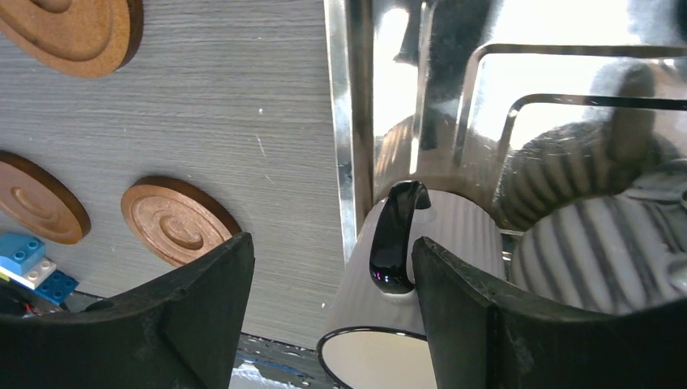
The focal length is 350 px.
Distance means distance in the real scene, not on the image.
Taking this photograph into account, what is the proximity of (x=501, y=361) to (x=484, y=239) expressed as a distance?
119 millimetres

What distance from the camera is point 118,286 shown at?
0.428 m

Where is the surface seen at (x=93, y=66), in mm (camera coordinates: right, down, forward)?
(-144, -78, 203)

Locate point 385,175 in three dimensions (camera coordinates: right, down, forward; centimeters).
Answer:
(2.7, -1.4, 20.9)

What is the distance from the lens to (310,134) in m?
0.207

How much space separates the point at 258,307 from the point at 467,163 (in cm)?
26.6

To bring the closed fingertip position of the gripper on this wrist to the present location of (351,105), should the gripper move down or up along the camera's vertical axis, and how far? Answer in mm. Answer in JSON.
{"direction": "up", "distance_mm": 65}

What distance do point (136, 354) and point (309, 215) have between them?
19.1cm

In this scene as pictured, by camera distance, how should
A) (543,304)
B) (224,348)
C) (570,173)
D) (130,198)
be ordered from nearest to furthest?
(543,304)
(224,348)
(570,173)
(130,198)

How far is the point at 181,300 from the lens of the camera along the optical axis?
3.15 inches

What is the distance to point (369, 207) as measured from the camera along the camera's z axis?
22.7 centimetres

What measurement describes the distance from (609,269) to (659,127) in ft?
0.236

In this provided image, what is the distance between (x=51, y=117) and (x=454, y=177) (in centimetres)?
29.2

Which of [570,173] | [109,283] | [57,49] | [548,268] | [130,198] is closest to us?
[548,268]

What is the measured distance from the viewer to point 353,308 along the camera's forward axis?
156 mm

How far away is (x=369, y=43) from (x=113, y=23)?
0.446ft

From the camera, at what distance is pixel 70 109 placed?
24.8 cm

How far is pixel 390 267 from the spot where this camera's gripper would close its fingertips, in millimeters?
27

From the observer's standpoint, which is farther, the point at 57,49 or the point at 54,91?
the point at 54,91

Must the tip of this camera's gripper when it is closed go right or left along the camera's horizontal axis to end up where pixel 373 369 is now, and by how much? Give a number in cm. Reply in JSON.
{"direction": "right", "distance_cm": 2.0}

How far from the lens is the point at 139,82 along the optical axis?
216mm

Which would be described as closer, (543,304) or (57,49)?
(543,304)

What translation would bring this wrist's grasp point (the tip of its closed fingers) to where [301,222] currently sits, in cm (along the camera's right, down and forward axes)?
(-2.5, -0.1, 10.9)

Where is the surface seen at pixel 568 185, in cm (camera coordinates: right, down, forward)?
(12.0, -0.7, 18.2)

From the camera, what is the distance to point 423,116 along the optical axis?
18.0cm

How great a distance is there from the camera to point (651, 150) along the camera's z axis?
160 millimetres

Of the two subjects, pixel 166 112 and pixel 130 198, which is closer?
pixel 166 112
